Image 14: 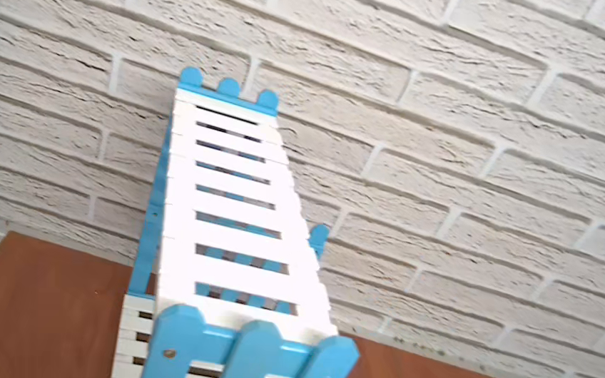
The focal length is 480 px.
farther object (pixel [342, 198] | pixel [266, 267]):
pixel [342, 198]
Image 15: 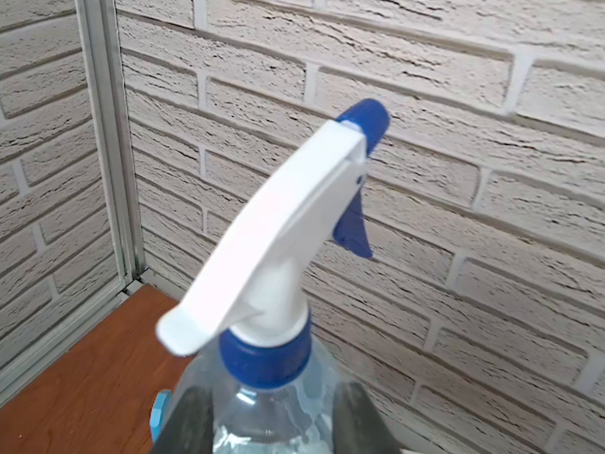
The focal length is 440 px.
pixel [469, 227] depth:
433 mm
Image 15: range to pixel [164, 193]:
646 mm
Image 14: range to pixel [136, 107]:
569 mm
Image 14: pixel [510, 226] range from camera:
678 mm
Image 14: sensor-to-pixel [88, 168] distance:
604 mm
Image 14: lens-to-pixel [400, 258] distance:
699 mm
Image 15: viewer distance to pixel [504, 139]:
376 mm
